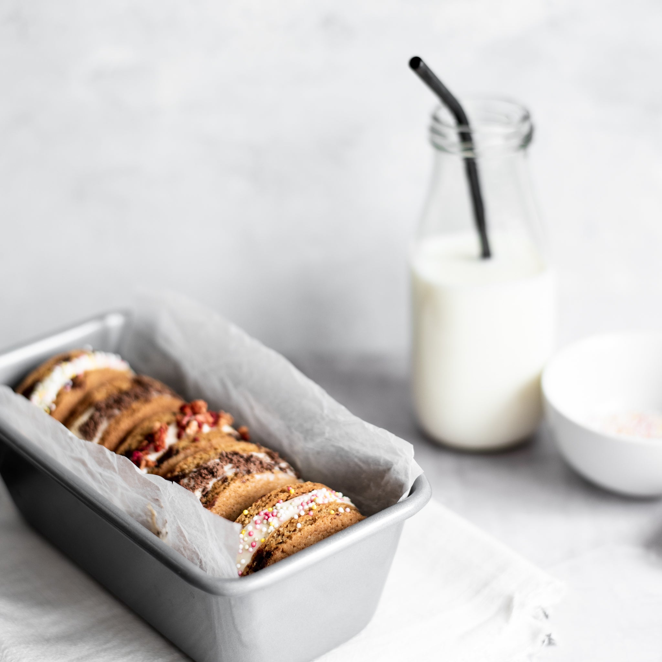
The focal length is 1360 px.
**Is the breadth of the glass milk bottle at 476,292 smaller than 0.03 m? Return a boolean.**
False

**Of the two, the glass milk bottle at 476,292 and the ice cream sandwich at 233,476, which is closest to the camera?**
The ice cream sandwich.

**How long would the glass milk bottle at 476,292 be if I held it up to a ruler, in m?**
0.169 m.

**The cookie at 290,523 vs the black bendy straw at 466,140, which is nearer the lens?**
The cookie.

